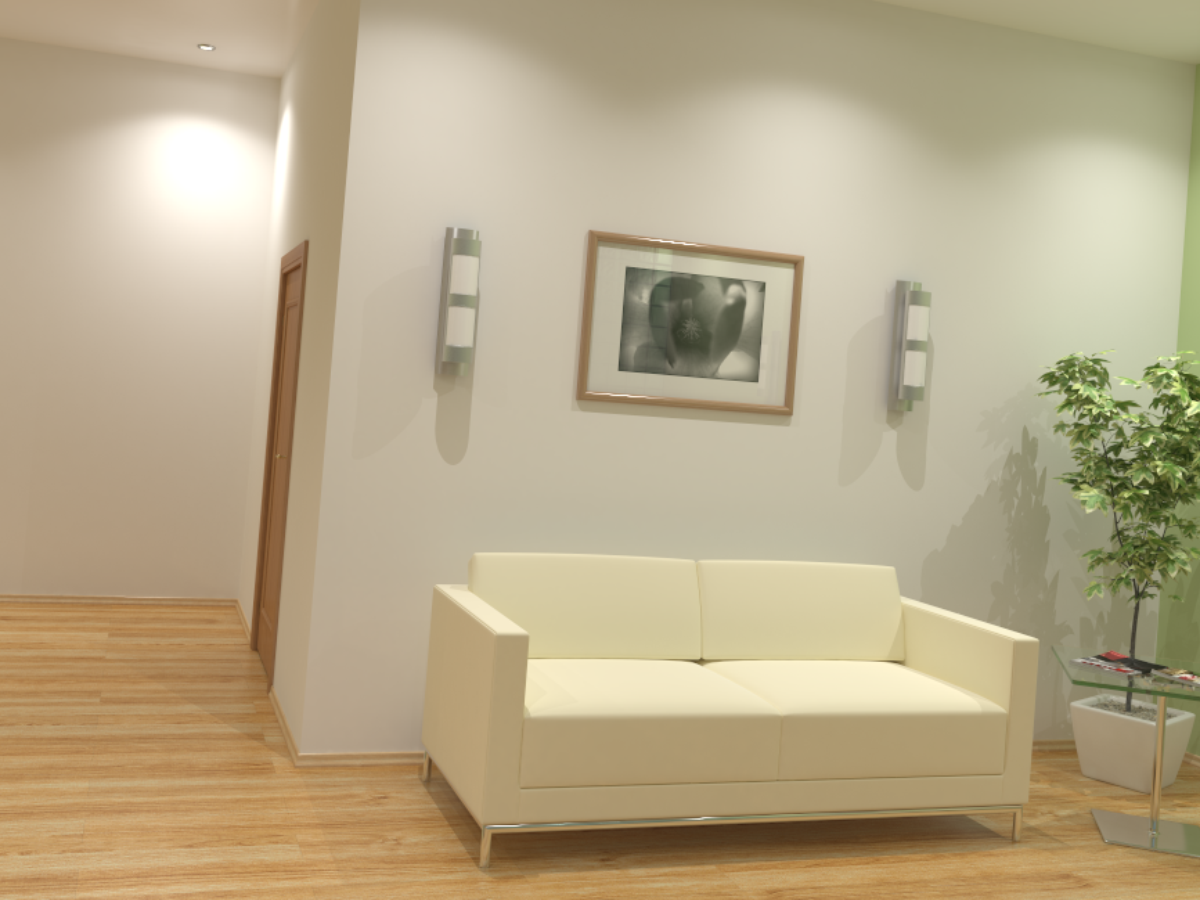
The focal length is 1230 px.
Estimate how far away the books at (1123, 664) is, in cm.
473.8
